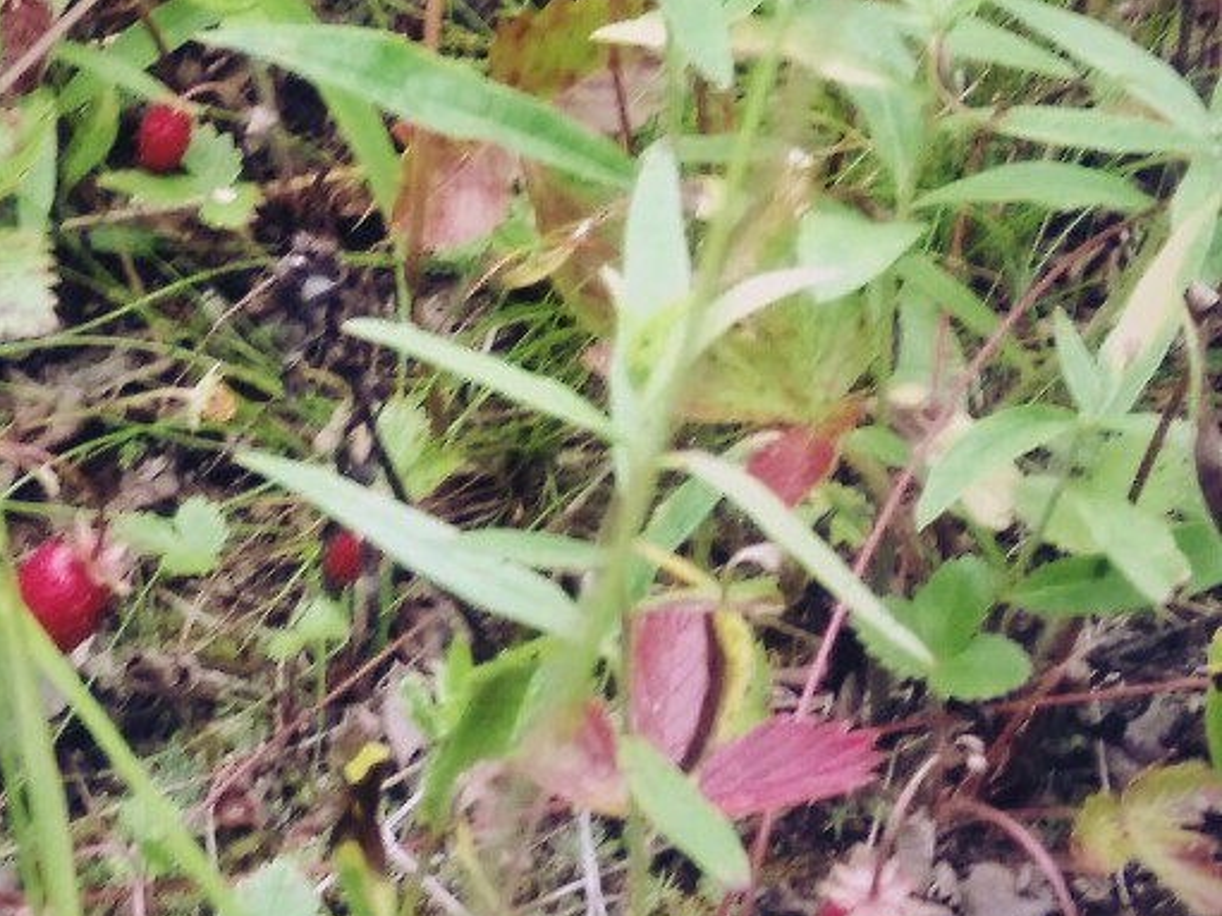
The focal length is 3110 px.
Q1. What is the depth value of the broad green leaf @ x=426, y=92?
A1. 34 centimetres.

